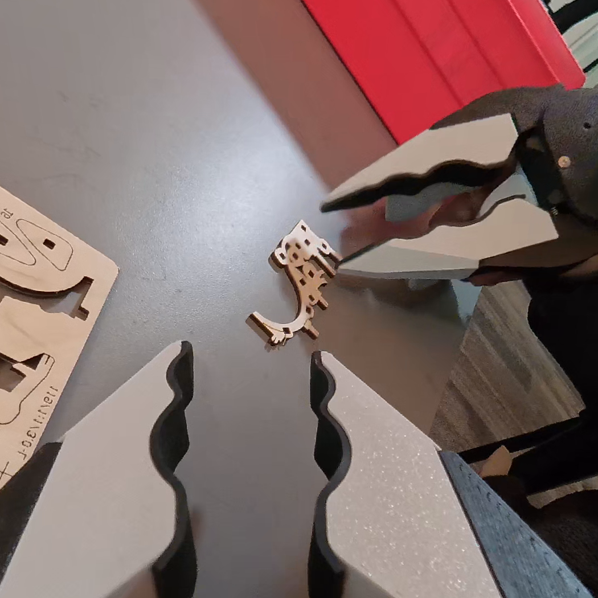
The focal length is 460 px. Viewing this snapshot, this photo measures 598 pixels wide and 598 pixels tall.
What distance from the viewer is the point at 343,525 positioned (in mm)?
71

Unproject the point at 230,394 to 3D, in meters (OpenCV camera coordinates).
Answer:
(-0.028, 0.039, 0.171)

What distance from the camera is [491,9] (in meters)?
0.349

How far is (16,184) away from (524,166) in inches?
9.36

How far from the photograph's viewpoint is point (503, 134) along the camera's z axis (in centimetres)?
25.8

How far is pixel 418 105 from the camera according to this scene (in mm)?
393

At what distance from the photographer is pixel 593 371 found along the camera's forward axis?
34.1cm

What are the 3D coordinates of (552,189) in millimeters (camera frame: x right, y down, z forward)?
(120, -47, 253)

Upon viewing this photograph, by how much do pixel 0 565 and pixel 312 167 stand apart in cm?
27.3

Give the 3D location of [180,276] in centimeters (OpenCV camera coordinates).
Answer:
(-4.9, -0.6, 18.6)

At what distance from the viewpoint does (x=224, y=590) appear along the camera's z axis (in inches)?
5.05

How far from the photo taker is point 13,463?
0.106 m

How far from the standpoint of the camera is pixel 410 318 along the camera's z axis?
29.5cm

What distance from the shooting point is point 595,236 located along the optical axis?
0.242 meters
